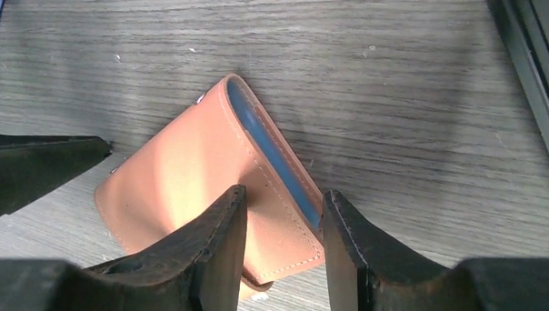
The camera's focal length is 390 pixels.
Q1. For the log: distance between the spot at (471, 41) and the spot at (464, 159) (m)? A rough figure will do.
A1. 0.04 meters

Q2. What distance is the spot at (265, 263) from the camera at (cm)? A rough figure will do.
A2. 16 centimeters

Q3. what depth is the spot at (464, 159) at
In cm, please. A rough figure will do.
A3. 12 centimeters

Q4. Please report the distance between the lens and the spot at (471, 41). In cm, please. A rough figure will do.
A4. 11 centimeters

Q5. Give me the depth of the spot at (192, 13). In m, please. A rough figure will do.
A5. 0.15 meters

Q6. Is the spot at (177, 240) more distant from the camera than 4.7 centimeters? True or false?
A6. true

